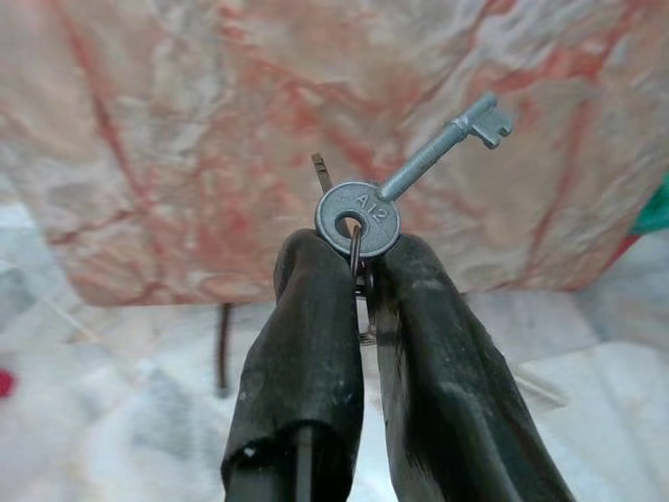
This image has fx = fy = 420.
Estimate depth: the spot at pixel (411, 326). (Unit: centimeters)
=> It's roughly 6.6 cm from the lens.
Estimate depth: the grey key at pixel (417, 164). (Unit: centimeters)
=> It's roughly 10.4 cm from the lens.
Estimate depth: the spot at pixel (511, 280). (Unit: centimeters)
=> It's roughly 69.6 cm from the lens.
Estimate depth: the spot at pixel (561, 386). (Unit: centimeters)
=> It's roughly 83.4 cm from the lens.
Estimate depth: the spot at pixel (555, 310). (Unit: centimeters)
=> It's roughly 95.7 cm from the lens.
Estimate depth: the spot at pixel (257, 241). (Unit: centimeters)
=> It's roughly 58.7 cm from the lens.
